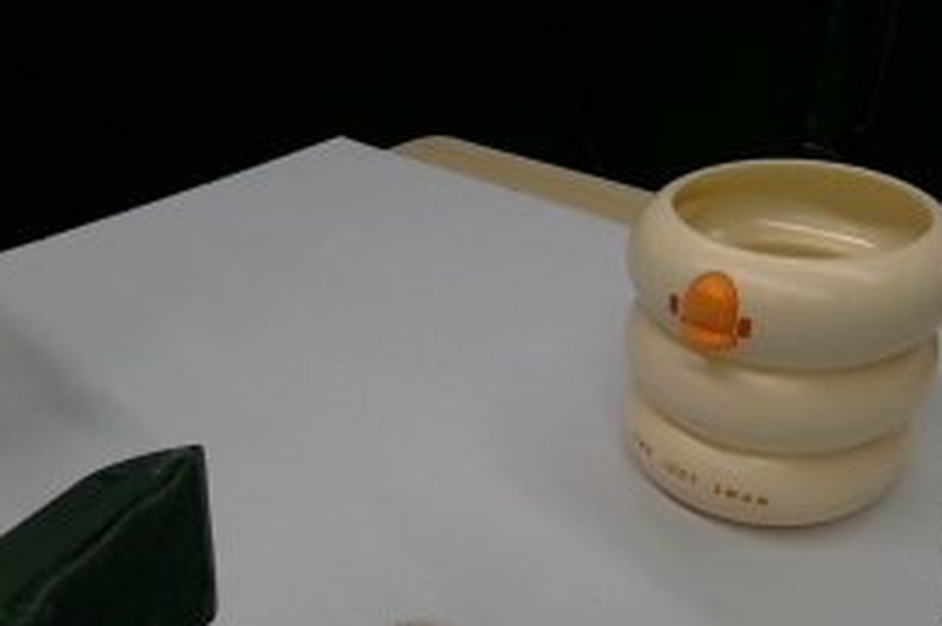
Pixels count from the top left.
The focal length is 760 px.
* **the cup - width:** 10 cm.
